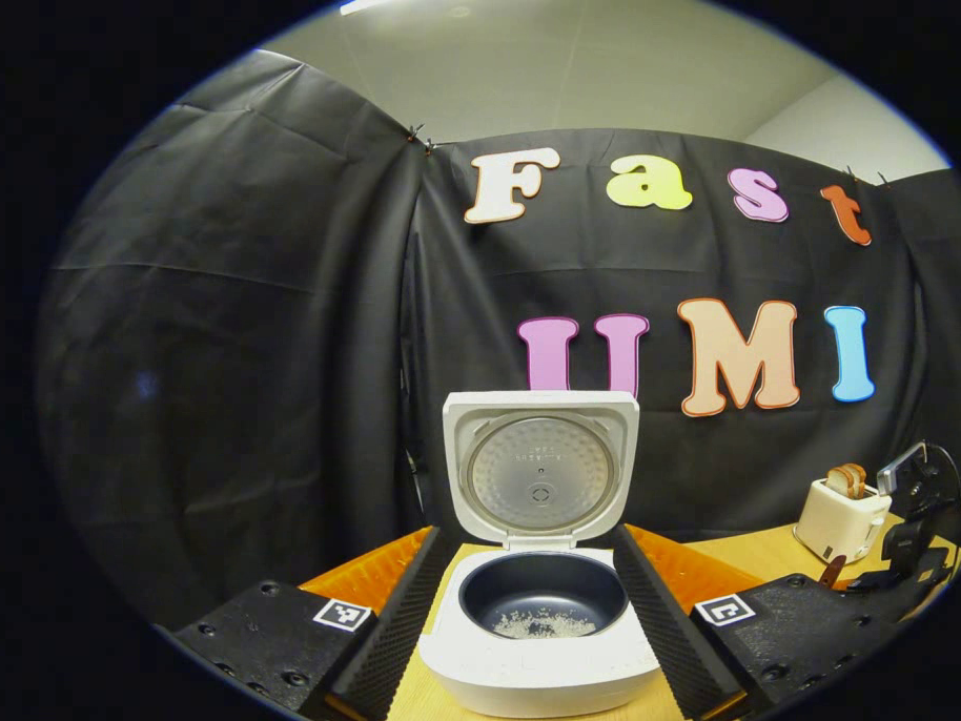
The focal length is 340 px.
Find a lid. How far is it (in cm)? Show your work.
Pixel: (538, 445)
Edges: (448, 469), (631, 469)
Size in the image = 631 - 448 = 183 px
Physical size ≈ 22.5 cm
Distance from the camera = focal length · physical size / size in the image = 340 · 22.5 / 183 = 41.8 cm
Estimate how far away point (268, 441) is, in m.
0.42
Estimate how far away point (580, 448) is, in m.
0.39
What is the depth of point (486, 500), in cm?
41.4
